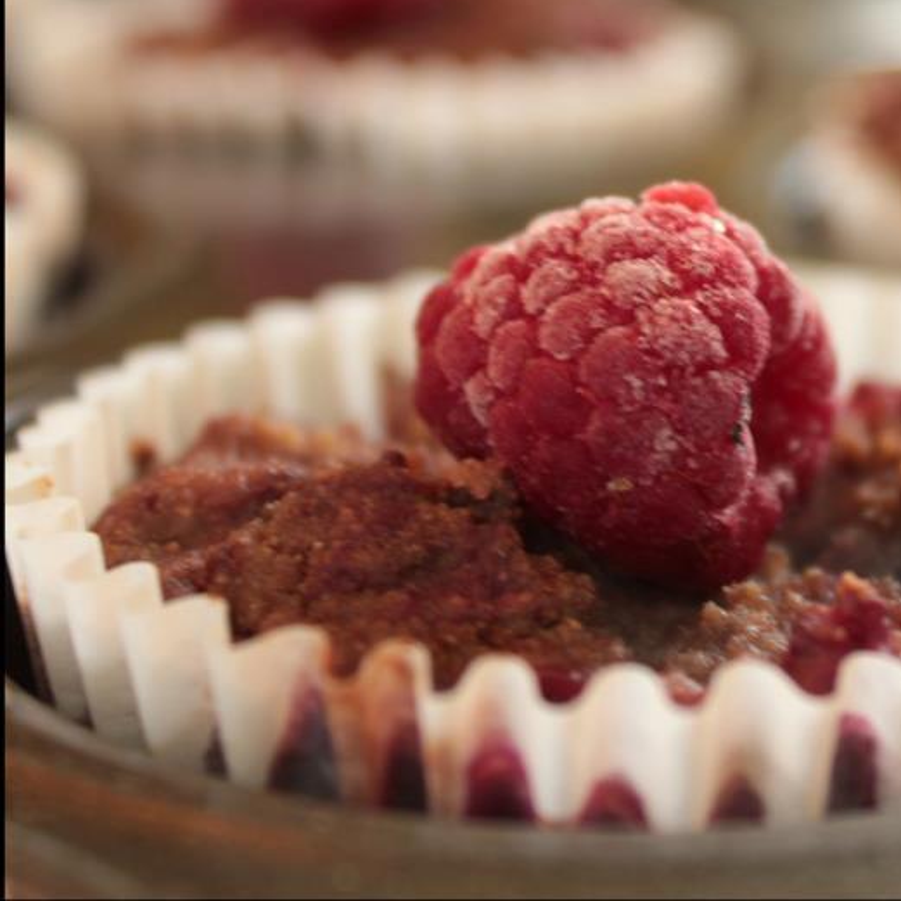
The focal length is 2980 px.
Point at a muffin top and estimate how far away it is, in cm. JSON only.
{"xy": [588, 616], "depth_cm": 17.0}
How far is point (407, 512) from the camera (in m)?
0.170
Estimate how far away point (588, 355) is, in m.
0.166
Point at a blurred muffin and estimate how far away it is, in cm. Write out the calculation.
Location: (381, 21)
Endpoints: (59, 0), (734, 57)
Size in pixels = √((734 - 59)² + (57 - 0)²) = 677 px
Real size ≈ 6.6 cm
Depth = focal length × real size / size in pixels = 2980 × 6.6 / 677 = 29.1 cm
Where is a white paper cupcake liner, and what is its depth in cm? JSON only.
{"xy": [628, 702], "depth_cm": 15.4}
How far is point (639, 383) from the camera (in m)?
0.165
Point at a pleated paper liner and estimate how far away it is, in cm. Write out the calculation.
Location: (365, 94)
Endpoints: (18, 63), (723, 120)
Size in pixels = √((723 - 18)² + (120 - 63)²) = 707 px
Real size ≈ 6.8 cm
Depth = focal length × real size / size in pixels = 2980 × 6.8 / 707 = 28.7 cm
